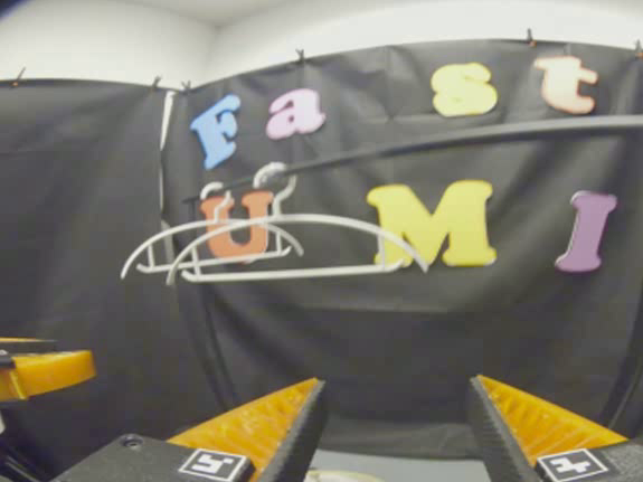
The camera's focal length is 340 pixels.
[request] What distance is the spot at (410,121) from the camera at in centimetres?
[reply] 92.7 cm
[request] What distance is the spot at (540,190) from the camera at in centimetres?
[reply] 80.2 cm
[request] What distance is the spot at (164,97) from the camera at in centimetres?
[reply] 98.6 cm
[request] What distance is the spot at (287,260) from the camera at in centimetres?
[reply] 117.0 cm
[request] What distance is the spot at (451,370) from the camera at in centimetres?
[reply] 103.3 cm
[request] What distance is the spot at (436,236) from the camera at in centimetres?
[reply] 96.4 cm
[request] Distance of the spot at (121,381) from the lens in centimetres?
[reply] 115.3 cm
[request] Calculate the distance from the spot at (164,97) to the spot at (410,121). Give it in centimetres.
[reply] 86.7 cm
